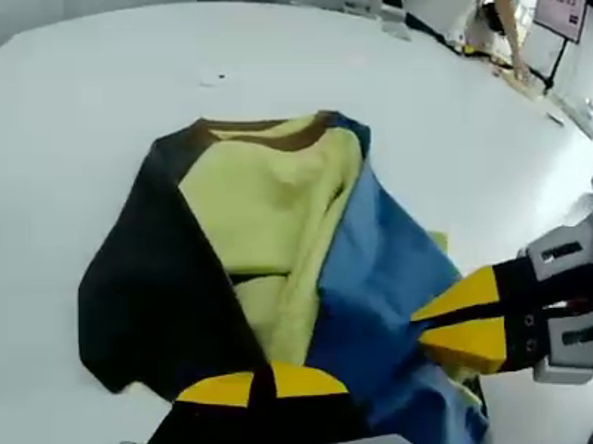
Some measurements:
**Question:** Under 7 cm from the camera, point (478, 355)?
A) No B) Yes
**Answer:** A)

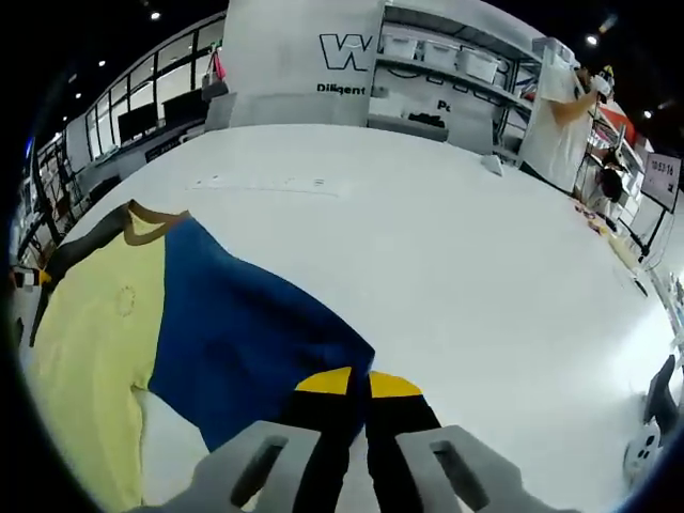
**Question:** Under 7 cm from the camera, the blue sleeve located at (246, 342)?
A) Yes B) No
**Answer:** B)

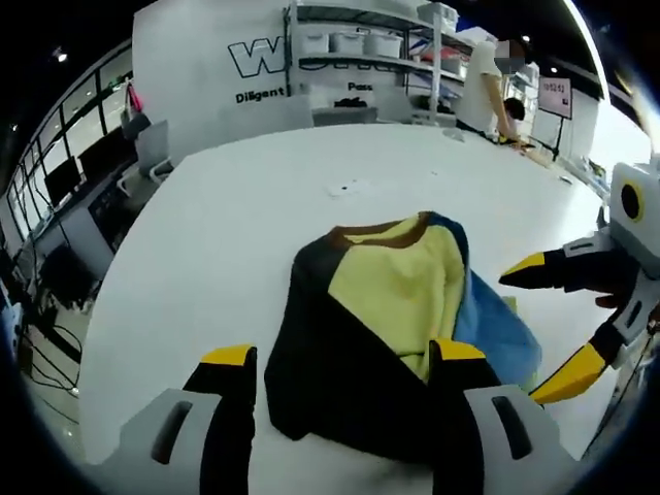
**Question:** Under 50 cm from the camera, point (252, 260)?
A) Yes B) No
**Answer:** A)

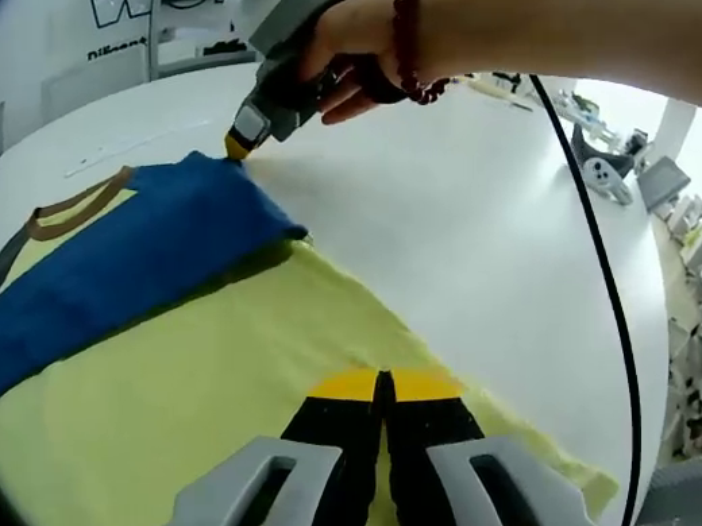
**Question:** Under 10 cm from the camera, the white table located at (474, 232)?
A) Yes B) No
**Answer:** B)

